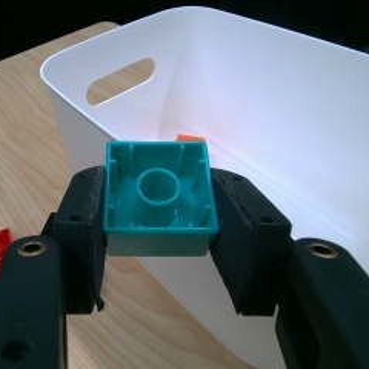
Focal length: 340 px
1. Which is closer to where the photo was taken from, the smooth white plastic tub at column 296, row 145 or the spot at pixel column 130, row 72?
the smooth white plastic tub at column 296, row 145
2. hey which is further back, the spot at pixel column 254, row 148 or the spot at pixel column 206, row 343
the spot at pixel column 254, row 148
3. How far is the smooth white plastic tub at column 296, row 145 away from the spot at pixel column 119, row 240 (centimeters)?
26.4 centimeters
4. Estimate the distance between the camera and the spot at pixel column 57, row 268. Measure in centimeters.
6.1 centimeters
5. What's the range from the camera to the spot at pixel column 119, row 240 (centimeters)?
9.2 centimeters
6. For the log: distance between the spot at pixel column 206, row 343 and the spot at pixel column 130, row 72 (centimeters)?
41.1 centimeters
